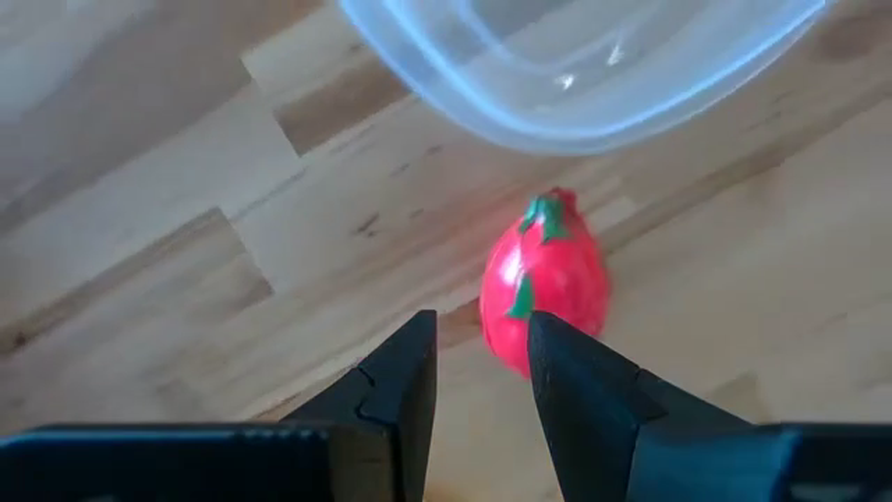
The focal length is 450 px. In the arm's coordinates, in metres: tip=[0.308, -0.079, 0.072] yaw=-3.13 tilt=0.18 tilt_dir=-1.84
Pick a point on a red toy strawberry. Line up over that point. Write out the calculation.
Red toy strawberry: at (545, 290)
Where the gripper would land: (463, 262)
Error right in the picture ~ 0.024 m
Error up in the picture ~ 0.000 m
Picture right, in the arm's axes = (cos(yaw), sin(yaw)) = (cos(-3.13), sin(-3.13)) = (-1.000, -0.012)
Picture up, in the arm's axes = (-sin(yaw), cos(yaw)) = (0.012, -1.000)
Move = error right * picture right + error up * picture up = 0.024 * (-1.000, -0.012) + 0.000 * (0.012, -1.000) = (-0.024, 0.000) m
Goal = tip + move = (0.308, -0.079) + (-0.024, 0.000) = (0.284, -0.079) m
Distance to move = sqrt((-0.024)**2 + 0.000**2) = 0.024 m
Lined up before the move (within 0.02 m)? 0.024 >= 0.02, so no
